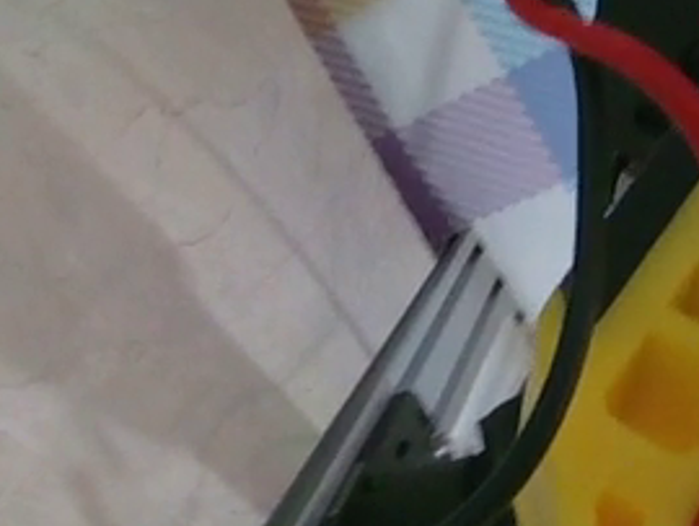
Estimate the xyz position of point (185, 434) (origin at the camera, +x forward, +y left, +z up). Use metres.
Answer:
(0.421, 0.068, -0.071)

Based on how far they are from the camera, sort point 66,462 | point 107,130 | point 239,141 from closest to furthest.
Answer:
point 66,462, point 107,130, point 239,141

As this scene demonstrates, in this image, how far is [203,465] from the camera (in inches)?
16.70

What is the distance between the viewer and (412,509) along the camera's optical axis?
0.473 metres

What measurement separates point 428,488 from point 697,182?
373mm

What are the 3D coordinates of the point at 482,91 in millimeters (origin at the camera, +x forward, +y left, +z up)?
(730, -90, 119)

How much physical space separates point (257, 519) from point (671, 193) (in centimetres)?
34.9

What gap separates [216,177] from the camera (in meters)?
0.513

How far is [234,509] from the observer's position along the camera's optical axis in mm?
432

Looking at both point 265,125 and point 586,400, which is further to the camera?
point 265,125

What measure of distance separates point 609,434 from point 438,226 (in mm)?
672

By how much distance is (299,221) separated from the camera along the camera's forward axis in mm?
567

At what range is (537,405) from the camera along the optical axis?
0.366 feet

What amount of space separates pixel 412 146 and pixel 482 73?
0.074 metres

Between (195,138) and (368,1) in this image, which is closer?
(195,138)

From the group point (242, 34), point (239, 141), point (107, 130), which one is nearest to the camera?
point (107, 130)

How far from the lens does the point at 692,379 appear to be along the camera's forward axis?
4.38 inches

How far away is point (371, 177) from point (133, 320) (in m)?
0.278

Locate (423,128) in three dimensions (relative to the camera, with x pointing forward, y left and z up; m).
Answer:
(0.752, -0.051, 0.098)

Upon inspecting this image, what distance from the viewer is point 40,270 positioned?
38.4cm

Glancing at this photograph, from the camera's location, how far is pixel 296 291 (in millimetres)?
537

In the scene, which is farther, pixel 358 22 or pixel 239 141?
pixel 358 22

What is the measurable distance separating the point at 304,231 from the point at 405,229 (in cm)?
12.6
